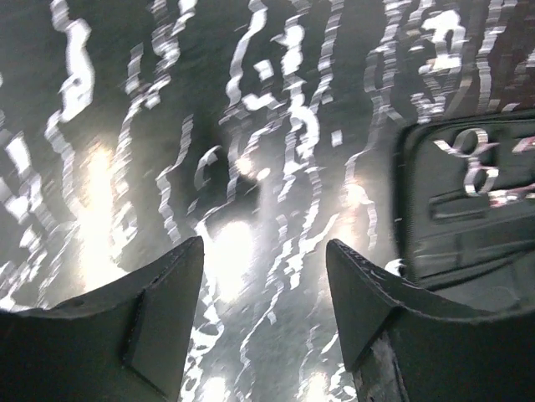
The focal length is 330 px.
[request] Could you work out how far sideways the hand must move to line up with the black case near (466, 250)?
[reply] 16.9 centimeters right
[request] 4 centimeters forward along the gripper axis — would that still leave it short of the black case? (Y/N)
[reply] Y
